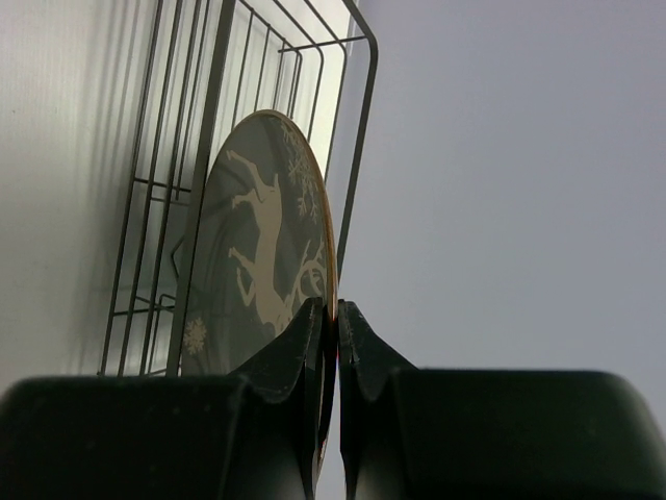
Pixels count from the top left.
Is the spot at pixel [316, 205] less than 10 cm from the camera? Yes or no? no
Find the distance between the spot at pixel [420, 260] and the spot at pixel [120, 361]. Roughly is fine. roughly 44 cm
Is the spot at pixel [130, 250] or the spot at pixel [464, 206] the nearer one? the spot at pixel [130, 250]
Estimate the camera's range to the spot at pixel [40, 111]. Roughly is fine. roughly 27 cm
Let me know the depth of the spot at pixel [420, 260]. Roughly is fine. roughly 64 cm
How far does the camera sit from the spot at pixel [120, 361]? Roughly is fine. roughly 36 cm
